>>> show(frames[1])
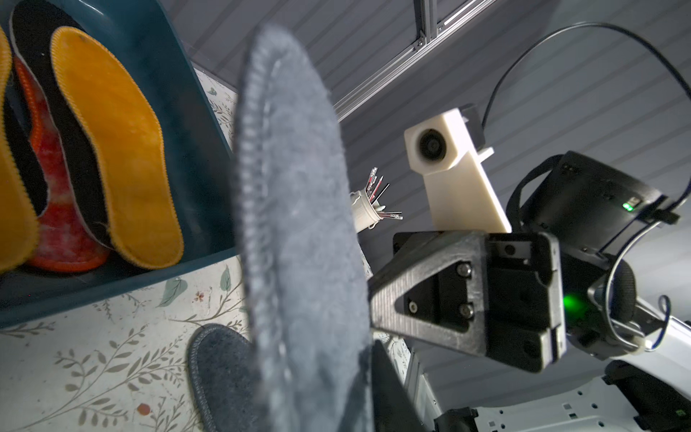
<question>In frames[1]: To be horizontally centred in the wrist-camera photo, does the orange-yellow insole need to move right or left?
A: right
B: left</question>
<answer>A</answer>
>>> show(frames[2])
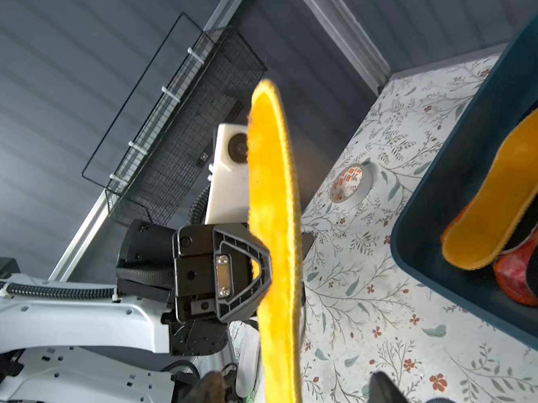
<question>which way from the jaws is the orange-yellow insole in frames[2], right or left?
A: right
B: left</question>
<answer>A</answer>
